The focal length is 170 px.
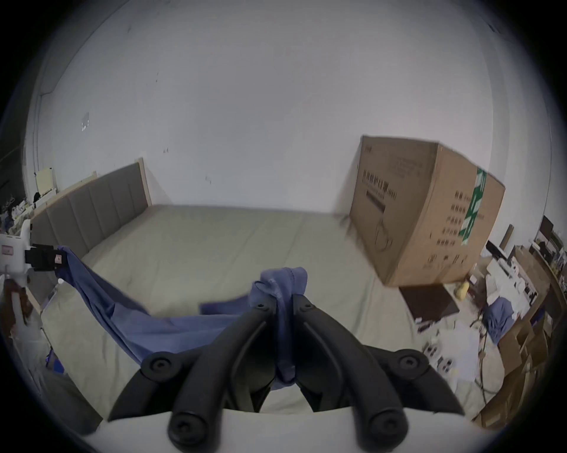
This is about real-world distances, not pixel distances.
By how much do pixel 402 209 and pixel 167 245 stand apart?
3.097ft

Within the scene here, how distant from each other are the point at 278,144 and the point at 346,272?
28.96 inches

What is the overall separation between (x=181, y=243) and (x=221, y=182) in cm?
48.5

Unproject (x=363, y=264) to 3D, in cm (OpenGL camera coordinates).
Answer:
(32.2, -15.0, -61.5)

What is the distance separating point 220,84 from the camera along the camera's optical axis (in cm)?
69.3

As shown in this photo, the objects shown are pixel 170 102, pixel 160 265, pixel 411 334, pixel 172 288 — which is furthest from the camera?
pixel 170 102

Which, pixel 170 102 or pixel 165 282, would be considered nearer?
pixel 165 282

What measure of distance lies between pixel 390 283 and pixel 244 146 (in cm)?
97.9

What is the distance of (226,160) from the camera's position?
92.4 cm

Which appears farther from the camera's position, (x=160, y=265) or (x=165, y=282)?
(x=160, y=265)

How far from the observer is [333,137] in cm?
81.6

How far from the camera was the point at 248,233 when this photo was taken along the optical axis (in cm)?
77.7

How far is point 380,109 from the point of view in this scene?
2.260ft

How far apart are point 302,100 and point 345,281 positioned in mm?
893

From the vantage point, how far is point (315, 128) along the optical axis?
0.801 m

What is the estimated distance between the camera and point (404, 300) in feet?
1.446

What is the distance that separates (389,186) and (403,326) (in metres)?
0.493

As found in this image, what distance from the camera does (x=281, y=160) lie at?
90.6cm

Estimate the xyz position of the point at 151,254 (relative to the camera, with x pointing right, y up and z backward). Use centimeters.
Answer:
(-57.1, -12.2, -57.5)

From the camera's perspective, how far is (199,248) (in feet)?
2.131

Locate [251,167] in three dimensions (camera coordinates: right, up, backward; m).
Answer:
(-0.189, 0.347, -0.939)

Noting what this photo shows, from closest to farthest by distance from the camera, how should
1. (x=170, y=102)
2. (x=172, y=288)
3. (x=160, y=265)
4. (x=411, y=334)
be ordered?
(x=411, y=334), (x=172, y=288), (x=160, y=265), (x=170, y=102)

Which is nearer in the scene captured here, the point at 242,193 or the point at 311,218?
the point at 311,218
